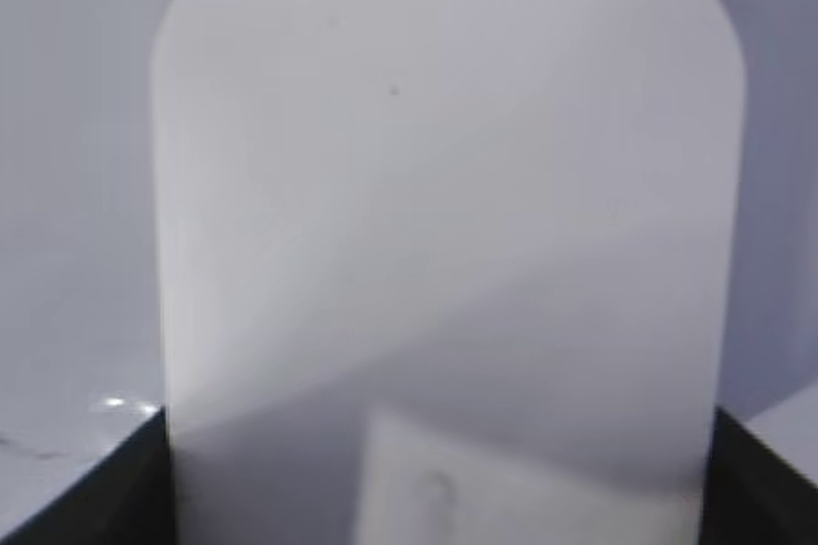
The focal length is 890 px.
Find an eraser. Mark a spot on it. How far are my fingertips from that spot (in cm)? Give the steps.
Where the fingertips would meet: pixel (433, 453), depth ≈ 12.1 cm
Eraser: pixel (447, 226), depth ≈ 9.3 cm
Ahead = object depth - fingertip depth = 9.3 - 12.1 = -2.8 cm
Right of the fingertips ≈ 0.2 cm
Down from the fingertips ≈ -2.9 cm
Distance = √(ahead² + right² + down²) = √((-2.8)² + 0.2² + (-2.9)²) = 4.0 cm
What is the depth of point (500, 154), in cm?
9.1
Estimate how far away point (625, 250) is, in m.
0.094
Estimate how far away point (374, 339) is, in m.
0.096
